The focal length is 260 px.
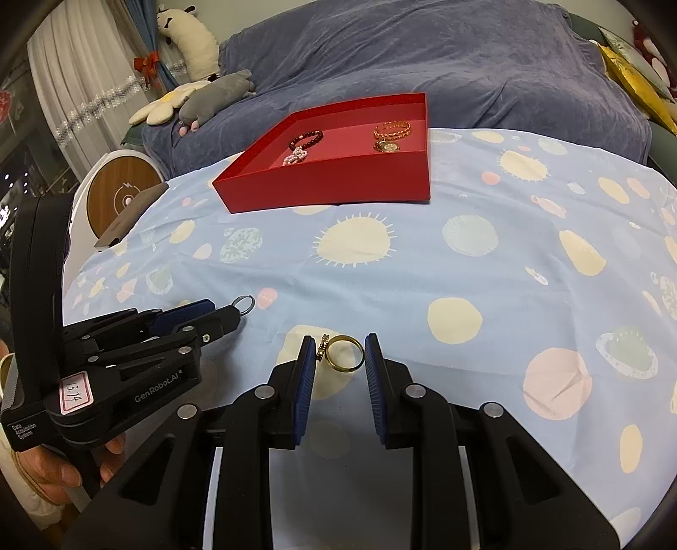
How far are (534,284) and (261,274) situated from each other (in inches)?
8.37

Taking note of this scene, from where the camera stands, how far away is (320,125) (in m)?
0.410

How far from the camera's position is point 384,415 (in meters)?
0.072

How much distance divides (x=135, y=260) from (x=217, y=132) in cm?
81.2

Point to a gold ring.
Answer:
(345, 353)

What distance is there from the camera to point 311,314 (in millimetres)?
177

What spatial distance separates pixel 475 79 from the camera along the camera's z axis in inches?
21.67

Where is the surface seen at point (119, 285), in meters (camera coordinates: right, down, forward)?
(-0.324, 0.016, 0.284)

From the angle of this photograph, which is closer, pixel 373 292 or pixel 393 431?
pixel 393 431

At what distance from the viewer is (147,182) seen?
0.949m

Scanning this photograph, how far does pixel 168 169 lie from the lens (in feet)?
3.365

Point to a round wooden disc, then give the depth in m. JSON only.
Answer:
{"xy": [120, 197], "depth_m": 0.830}

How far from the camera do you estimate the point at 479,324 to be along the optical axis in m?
0.140

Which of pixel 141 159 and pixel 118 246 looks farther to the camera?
pixel 141 159

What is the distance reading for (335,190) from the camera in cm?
23.8

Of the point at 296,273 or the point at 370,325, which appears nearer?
the point at 370,325

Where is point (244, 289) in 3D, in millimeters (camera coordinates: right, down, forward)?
(-79, 13, 208)

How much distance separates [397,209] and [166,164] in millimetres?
1306

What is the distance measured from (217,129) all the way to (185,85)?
2.223 feet
